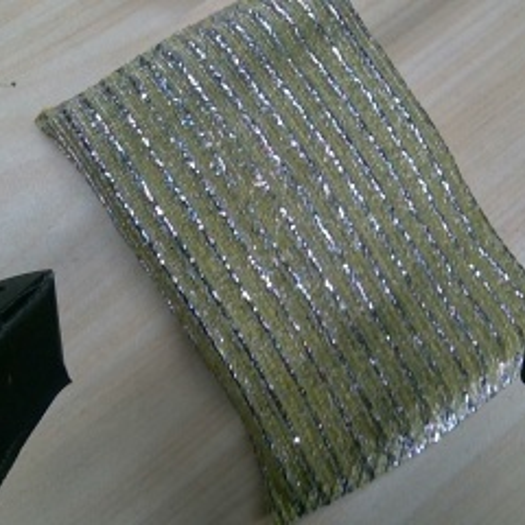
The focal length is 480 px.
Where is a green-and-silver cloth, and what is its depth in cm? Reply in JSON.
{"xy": [254, 145], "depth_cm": 13.0}
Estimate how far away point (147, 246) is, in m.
0.125
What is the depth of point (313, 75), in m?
0.135
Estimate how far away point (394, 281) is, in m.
0.128
